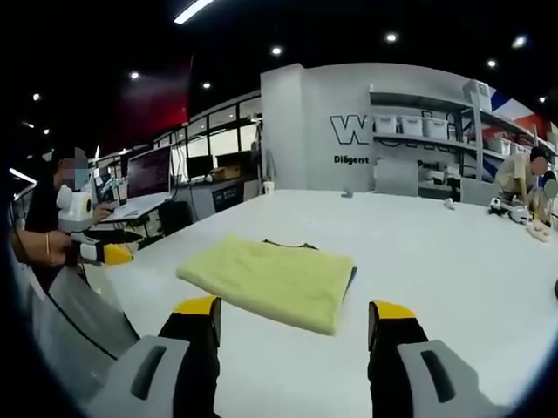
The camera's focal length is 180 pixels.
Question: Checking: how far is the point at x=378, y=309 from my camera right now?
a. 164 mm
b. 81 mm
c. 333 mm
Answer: b

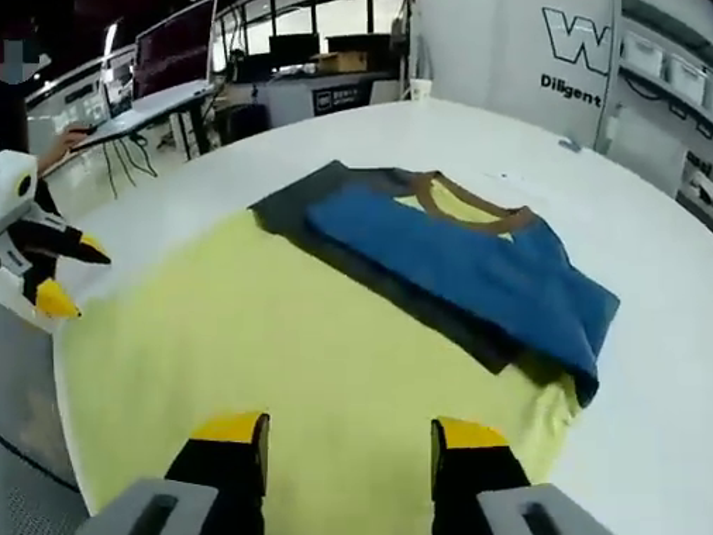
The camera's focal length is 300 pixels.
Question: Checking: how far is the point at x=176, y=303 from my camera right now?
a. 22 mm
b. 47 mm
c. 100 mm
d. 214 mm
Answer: d

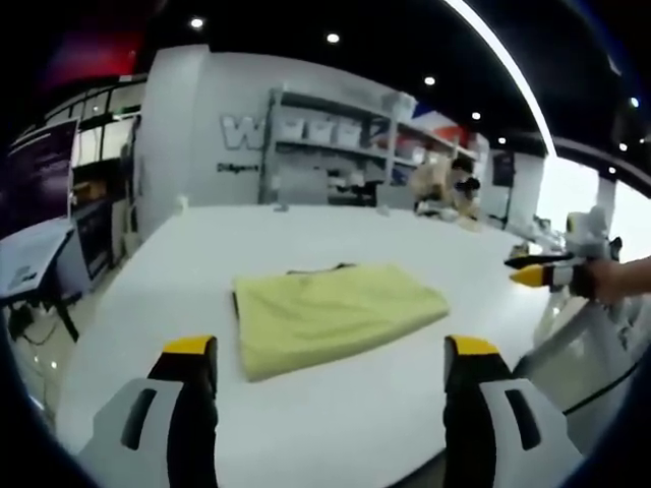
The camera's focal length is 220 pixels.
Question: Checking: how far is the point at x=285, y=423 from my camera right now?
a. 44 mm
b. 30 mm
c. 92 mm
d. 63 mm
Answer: c

